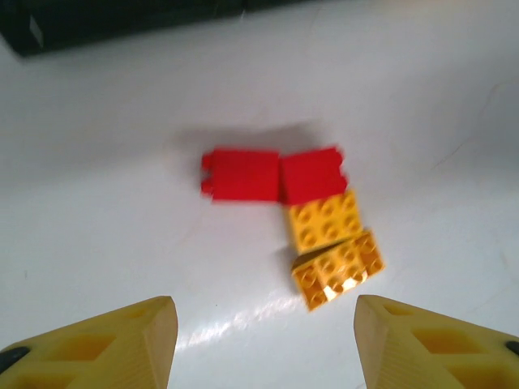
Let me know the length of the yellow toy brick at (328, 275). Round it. 6cm
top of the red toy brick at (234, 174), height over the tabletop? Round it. 3cm
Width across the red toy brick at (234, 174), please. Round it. 4cm
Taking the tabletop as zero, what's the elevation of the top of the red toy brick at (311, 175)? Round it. 3cm
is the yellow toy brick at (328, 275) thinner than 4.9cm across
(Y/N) Y
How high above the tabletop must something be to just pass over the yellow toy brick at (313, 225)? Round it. 2cm
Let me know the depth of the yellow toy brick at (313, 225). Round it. 21cm
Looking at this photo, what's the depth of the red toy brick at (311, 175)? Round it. 19cm
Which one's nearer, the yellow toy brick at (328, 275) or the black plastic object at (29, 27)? the black plastic object
